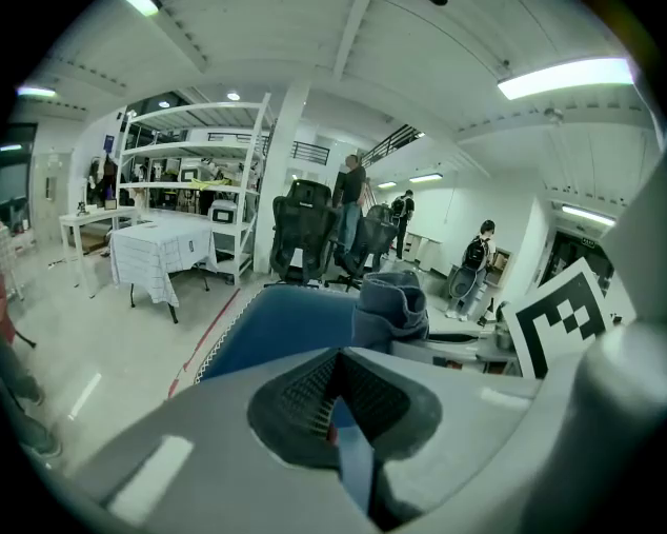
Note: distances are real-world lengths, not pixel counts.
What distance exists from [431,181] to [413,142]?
4.816 ft

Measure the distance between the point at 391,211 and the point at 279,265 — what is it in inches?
49.31

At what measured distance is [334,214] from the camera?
112.1 centimetres

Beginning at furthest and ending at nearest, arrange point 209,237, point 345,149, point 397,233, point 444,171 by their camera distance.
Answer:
point 345,149 → point 444,171 → point 397,233 → point 209,237

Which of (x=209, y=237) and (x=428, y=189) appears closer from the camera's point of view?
(x=209, y=237)

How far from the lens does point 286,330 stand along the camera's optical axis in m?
0.25

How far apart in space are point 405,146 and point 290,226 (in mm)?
3466

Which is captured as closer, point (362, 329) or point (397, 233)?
point (362, 329)

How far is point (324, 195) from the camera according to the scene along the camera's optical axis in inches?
42.39

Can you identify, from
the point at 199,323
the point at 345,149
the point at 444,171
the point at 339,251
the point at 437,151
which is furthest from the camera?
the point at 345,149

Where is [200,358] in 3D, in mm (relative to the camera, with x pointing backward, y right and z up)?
(-728, -821, -559)

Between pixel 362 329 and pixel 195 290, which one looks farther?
pixel 195 290

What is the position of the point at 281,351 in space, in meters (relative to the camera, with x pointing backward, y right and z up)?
(-0.238, -0.087, -0.139)

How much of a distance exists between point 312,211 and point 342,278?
132.3cm

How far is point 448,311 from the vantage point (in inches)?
82.29

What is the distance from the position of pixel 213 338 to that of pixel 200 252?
2.197 feet

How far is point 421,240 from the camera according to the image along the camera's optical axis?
3.58 meters

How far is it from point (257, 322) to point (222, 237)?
6.720ft

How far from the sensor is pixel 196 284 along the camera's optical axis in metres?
1.33

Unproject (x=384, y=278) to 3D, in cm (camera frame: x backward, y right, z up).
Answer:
(-17.1, 5.7, -1.3)

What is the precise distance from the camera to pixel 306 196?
40.45 inches

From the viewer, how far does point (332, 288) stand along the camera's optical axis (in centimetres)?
208.8

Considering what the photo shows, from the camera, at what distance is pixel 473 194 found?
245.8 centimetres
